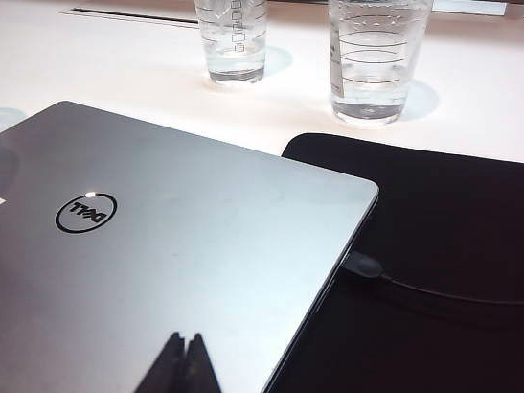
Prompt: How far must the fingertips go to be at the laptop (centimetres)? Round it.
Response: 19cm

